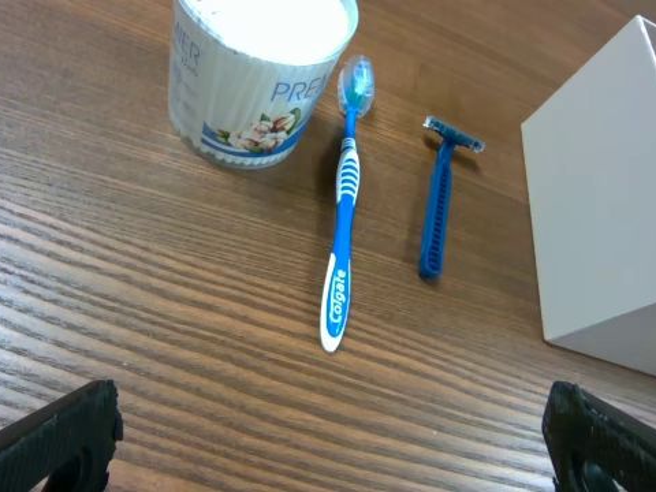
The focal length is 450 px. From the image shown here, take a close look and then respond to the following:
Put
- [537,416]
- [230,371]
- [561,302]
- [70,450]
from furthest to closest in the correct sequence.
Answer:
[561,302], [537,416], [230,371], [70,450]

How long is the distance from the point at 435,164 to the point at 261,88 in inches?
5.76

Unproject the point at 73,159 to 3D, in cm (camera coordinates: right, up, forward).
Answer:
(-11.9, 4.1, 20.8)

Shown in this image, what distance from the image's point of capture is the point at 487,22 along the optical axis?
41.0cm

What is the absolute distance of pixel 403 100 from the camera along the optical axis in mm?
313

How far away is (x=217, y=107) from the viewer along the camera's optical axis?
200 mm

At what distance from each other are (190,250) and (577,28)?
1.612ft

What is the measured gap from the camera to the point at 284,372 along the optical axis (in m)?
0.198

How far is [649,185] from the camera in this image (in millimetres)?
221

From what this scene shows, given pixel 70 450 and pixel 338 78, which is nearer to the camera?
pixel 70 450

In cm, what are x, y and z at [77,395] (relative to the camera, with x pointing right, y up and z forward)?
(-4.7, -2.8, 8.4)

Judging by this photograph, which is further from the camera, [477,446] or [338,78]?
[338,78]

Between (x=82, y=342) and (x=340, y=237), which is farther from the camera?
(x=340, y=237)

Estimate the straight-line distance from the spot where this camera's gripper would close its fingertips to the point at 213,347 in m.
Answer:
0.109

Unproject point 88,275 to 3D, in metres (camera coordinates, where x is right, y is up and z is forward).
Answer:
(-0.101, -0.012, 0.187)

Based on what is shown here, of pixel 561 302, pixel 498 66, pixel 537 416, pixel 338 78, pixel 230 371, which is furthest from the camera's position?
pixel 498 66

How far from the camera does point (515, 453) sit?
0.220 m

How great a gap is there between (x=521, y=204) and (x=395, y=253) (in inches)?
4.68

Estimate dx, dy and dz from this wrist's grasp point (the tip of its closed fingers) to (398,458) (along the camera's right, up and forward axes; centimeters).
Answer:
(3.1, -6.2, 10.3)

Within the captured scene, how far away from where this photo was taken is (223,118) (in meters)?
0.205

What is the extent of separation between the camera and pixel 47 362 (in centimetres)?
16.8

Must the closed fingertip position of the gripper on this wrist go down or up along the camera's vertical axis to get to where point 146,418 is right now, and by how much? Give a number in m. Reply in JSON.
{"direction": "down", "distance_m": 0.033}

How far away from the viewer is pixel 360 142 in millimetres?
279

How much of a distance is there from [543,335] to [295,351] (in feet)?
0.506

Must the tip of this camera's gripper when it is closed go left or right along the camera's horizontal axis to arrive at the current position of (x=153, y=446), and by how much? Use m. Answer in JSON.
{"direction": "left", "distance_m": 0.066}

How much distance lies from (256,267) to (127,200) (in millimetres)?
67

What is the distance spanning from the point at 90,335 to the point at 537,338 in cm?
23.4
